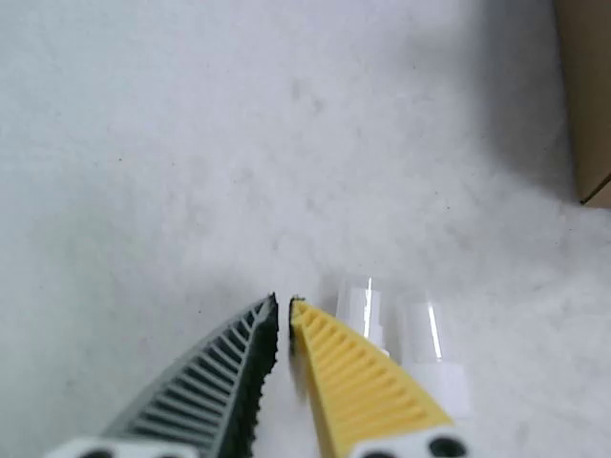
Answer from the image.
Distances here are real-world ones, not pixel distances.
How far does point x=435, y=242 sit from point x=47, y=80? Roughly is fine. Tell me briefly.
Answer: Straight line: 9 inches.
Find the distance between point x=411, y=387 and the camera. Roughly is fine. Tell me briefly.
Answer: It's 4 inches away.
How far is point x=496, y=118 from where the picture was taken? Roughly is fine. Tell me briefly.
Answer: Looks like 8 inches.
Is point x=47, y=80 set back farther from the camera than point x=283, y=242? Yes or no?
Answer: yes
between point x=435, y=242 and point x=482, y=398 which is further from camera
Tell me briefly.
Answer: Point x=435, y=242 lies farther out.
